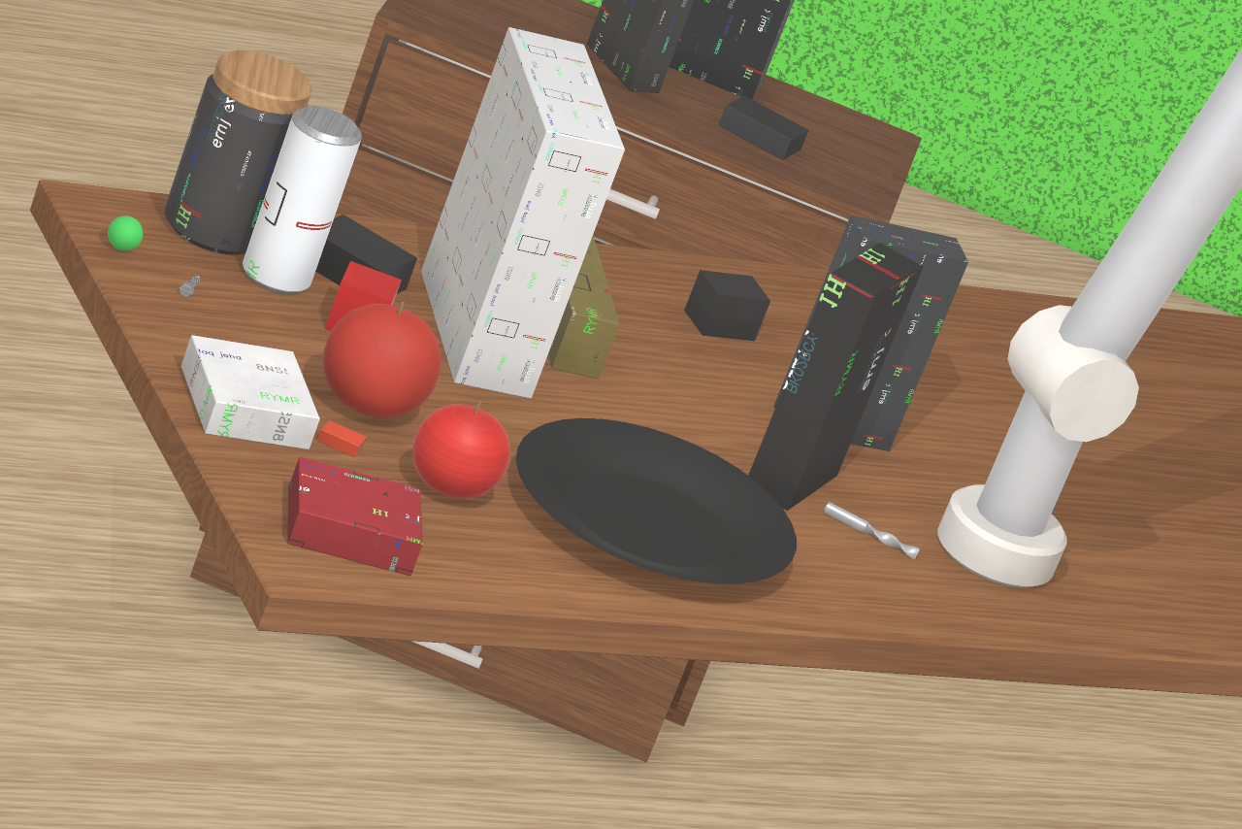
Input: Need the closer of the block at x=727, y=305 and the point at x=158, y=593 to the camera.
Options: the point at x=158, y=593 | the block at x=727, y=305
Output: the block at x=727, y=305
Input: How distant is the box at x=521, y=213 from the block at x=727, y=305?
Options: 0.31m | 0.59m | 1.13m | 2.15m
Output: 0.31m
Input: The point at x=456, y=414 is how far from the point at x=277, y=121?
Options: 0.05m | 0.17m | 0.09m | 0.31m
Output: 0.31m
